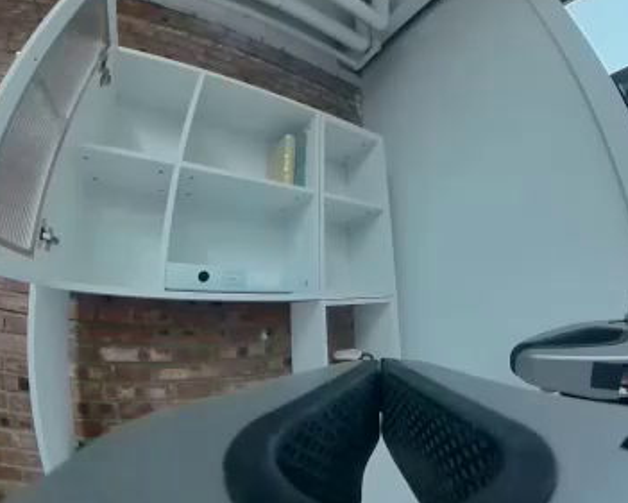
### Quick one: depth of pixel column 523, row 156? Measure in inches.
27.1 inches

### camera to pixel column 603, row 102 distance pls
Measure in inches.
17.0 inches

### In this picture, how far from the camera is pixel column 593, row 253? Measure in inches.
19.6 inches

### In terms of distance from the camera, does pixel column 573, row 101 exceed pixel column 260, row 70?
Nope

### Check which of pixel column 308, row 221 and pixel column 399, row 310 is farther from the camera.
Pixel column 399, row 310

### How far are pixel column 399, row 310 and pixel column 260, row 70 from each other? Measure in inches.
54.5 inches

### how far between pixel column 523, row 156 and pixel column 603, row 102
Measure in inches.
12.5 inches

